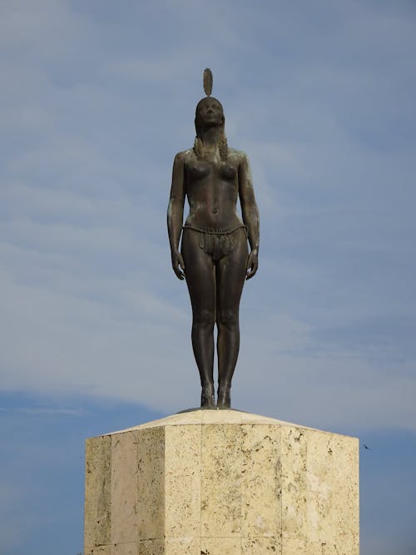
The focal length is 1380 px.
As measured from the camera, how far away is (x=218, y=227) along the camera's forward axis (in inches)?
679

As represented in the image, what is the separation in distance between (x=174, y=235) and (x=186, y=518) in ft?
12.3

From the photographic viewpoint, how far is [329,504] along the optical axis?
53.1ft

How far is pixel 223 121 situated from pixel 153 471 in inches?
183

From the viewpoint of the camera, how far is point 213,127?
1750 centimetres

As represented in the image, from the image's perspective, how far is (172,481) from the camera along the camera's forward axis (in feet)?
51.4

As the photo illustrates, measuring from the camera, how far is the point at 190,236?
17281mm

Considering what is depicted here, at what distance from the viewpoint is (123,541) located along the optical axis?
16.1m

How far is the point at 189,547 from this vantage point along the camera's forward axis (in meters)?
15.5

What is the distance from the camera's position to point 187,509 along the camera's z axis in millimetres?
15578

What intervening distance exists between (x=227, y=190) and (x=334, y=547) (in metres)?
4.60

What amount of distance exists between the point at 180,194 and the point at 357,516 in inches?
180

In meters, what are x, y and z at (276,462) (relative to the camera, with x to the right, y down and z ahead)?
(0.78, 2.10, 15.73)

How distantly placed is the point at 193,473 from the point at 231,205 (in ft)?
11.8

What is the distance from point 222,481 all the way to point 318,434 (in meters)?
1.36

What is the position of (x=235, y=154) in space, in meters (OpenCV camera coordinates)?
(0.35, -1.56, 17.50)

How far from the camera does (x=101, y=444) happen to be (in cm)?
1678

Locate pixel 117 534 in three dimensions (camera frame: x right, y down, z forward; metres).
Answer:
(-1.06, 3.02, 16.25)
